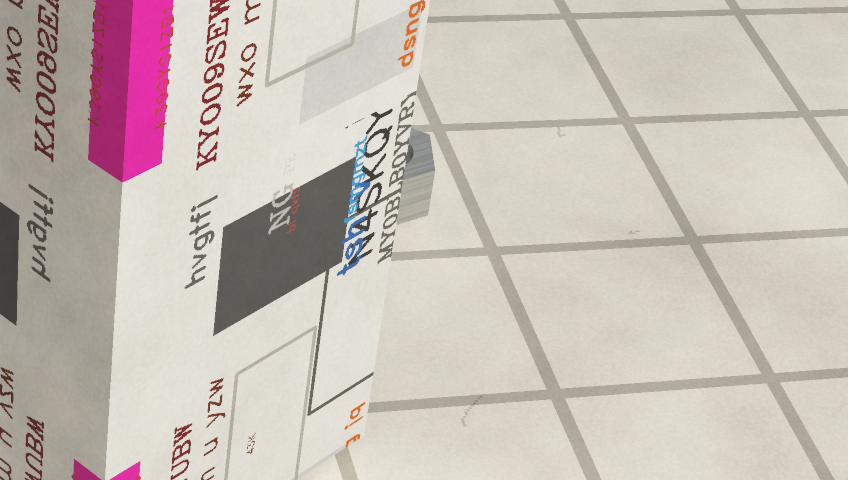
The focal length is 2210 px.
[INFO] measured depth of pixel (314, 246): 41.2 centimeters
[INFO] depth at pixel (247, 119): 37.5 centimeters
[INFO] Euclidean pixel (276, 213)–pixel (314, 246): 1.8 centimeters
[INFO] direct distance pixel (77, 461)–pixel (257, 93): 7.8 centimeters
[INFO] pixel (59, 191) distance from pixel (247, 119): 3.4 centimeters
